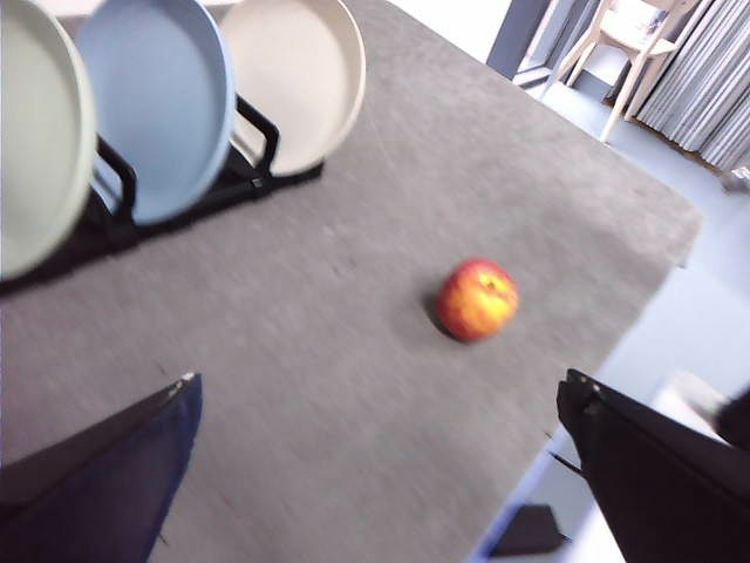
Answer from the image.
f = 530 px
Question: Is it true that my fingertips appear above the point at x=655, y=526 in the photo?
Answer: yes

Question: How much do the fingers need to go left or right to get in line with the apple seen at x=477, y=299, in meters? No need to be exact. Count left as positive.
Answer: -0.09

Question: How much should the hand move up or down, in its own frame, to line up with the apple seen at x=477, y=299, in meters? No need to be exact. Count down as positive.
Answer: 0.11

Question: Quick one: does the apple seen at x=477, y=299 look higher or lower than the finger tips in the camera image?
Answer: higher

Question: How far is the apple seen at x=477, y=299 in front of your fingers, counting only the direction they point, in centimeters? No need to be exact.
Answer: 34

